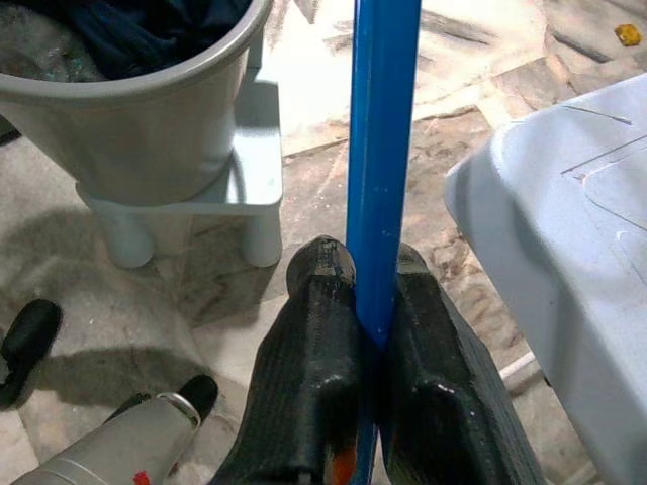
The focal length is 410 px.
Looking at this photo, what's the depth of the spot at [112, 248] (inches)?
Around 28.9 in.

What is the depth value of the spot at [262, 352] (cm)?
I'd estimate 6.4 cm.

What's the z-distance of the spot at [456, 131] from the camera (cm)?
I'd estimate 106.0 cm.

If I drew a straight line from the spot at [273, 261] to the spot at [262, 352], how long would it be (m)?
approx 0.776 m

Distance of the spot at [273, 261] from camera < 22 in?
No.

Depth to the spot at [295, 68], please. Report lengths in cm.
It's about 101.5 cm away.

